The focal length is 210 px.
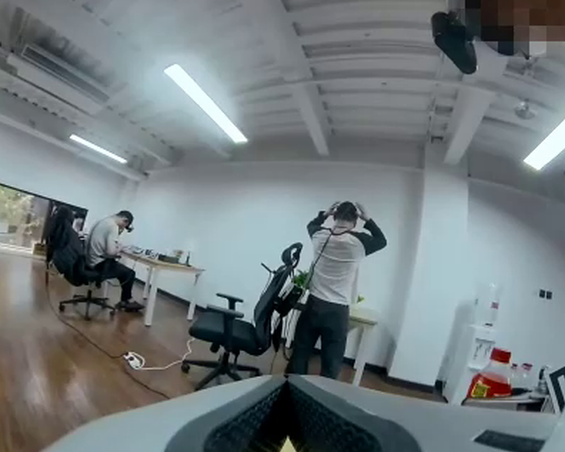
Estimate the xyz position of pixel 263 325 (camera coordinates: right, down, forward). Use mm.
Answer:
(-133, 668, 1345)

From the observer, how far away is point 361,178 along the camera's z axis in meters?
2.664

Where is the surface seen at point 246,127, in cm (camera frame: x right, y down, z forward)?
(-53.3, -146.9, 313.9)

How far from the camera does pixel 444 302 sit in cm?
181.3

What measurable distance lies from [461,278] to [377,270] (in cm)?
93.5

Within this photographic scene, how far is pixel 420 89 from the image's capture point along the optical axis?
68.33 inches

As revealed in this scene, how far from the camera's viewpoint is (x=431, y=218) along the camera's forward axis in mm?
2075

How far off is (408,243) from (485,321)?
117.1cm

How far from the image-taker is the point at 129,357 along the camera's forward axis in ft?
4.170

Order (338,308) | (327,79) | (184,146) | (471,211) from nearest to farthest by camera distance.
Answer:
(338,308) → (327,79) → (471,211) → (184,146)

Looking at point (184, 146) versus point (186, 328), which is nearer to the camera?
point (186, 328)

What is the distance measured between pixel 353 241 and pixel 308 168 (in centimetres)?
183.9

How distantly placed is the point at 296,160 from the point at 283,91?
3.083ft

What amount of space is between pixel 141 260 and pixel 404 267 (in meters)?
2.977

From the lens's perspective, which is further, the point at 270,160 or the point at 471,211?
the point at 270,160

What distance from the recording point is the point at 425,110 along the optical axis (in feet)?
6.386

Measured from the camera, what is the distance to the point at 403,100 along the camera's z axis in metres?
1.948

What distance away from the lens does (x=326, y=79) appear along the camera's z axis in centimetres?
158.0

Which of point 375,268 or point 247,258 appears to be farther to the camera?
point 247,258

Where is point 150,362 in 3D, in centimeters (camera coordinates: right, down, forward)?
(-105.3, 103.2, 132.5)

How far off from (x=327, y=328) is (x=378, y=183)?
1983mm

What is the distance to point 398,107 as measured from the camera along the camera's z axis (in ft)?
6.762

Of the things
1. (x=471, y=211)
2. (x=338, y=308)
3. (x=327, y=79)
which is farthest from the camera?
(x=471, y=211)
